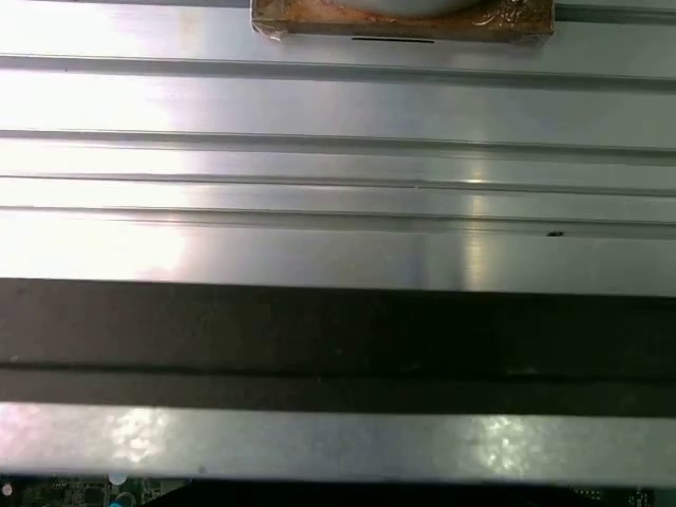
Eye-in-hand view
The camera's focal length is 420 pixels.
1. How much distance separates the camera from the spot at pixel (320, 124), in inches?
8.7 in
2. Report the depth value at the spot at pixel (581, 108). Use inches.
8.8 in
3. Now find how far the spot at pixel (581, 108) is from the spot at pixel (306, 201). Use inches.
6.2 in
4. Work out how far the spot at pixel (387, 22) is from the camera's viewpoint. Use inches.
8.4 in
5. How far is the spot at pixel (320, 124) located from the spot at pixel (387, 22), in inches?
2.4 in
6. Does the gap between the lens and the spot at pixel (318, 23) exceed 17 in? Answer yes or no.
no
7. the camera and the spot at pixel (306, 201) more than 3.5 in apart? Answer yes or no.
yes
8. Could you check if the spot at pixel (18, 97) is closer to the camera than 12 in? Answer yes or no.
yes
